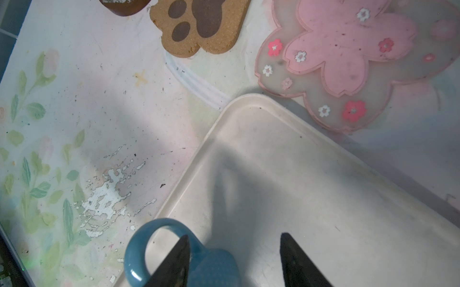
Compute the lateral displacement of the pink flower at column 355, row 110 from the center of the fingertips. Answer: 109 mm right
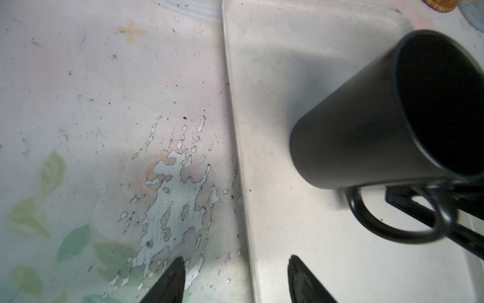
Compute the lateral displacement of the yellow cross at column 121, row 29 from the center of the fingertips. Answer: 103 mm left
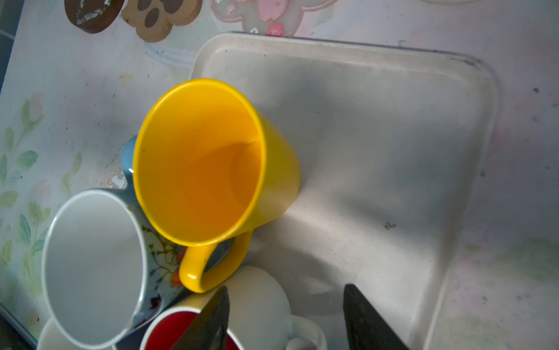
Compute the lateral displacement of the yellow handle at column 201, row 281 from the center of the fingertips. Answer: 51 mm left
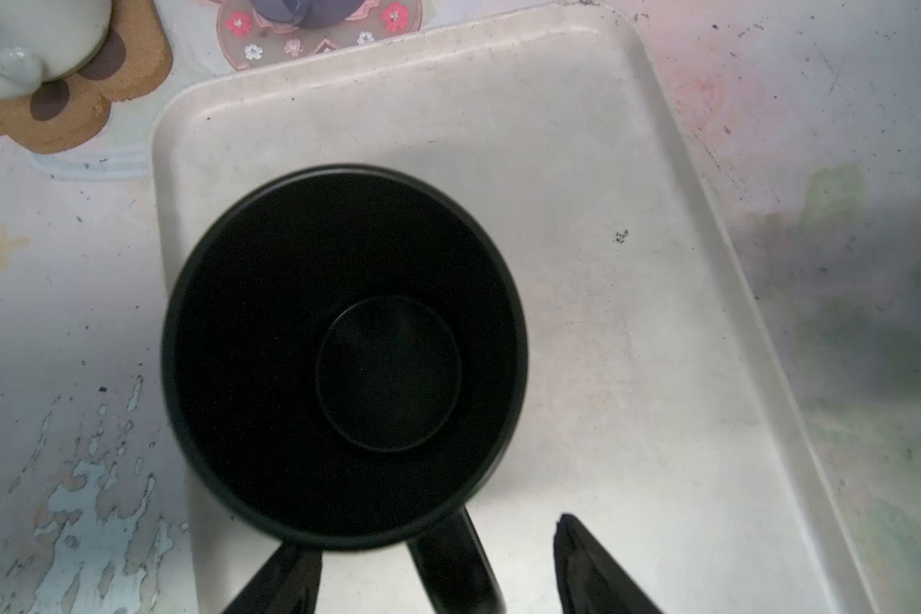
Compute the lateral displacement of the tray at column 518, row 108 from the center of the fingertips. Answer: 47 mm right
